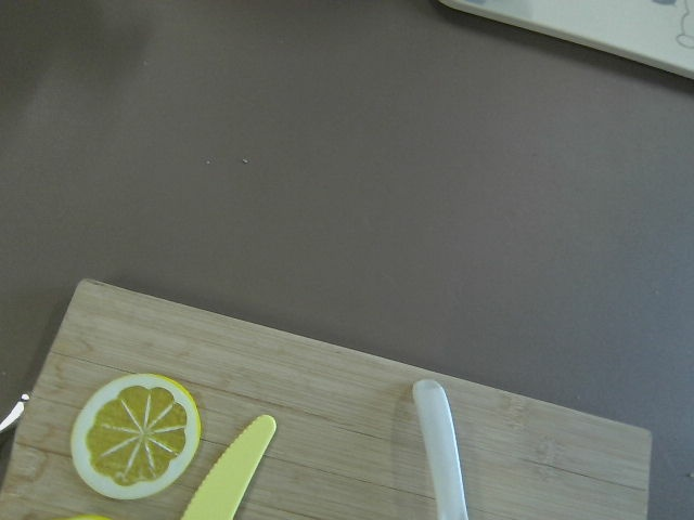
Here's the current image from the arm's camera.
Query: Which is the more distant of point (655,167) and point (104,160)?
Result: point (655,167)
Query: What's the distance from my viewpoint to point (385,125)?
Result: 33.7 cm
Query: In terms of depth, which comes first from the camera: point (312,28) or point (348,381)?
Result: point (348,381)
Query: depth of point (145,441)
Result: 24.3 cm
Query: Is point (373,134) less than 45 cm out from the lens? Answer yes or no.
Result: yes
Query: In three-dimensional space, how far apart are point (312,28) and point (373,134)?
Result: 8.9 cm
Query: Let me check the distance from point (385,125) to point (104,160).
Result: 17.7 cm
